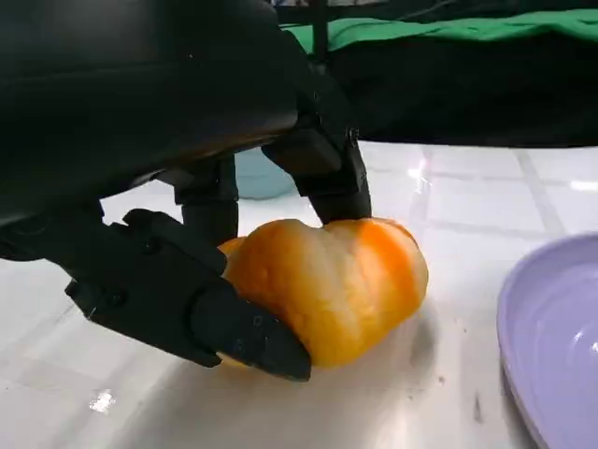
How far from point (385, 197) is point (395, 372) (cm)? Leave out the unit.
16.5

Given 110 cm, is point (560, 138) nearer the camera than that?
Yes.

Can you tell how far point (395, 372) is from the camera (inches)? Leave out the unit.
6.2

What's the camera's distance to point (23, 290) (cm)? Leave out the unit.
22.5

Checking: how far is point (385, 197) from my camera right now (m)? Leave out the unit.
0.296

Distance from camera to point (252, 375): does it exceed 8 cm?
Yes.

